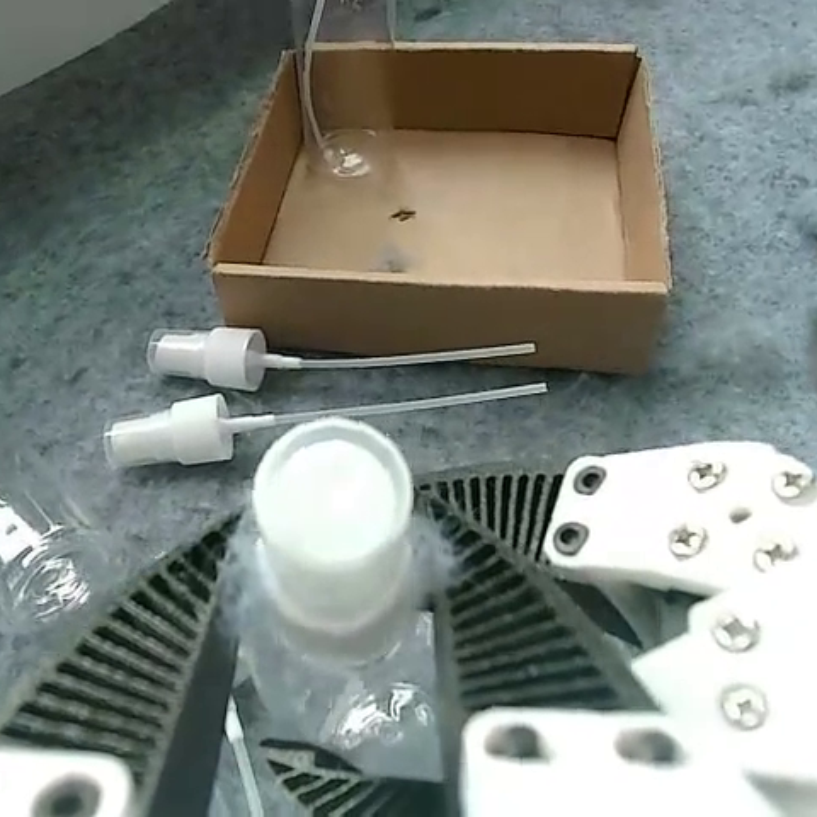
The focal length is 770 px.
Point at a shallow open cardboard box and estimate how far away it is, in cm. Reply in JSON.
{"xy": [443, 315], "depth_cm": 25.7}
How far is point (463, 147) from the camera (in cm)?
33.8
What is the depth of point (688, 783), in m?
0.069
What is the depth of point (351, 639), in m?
0.104
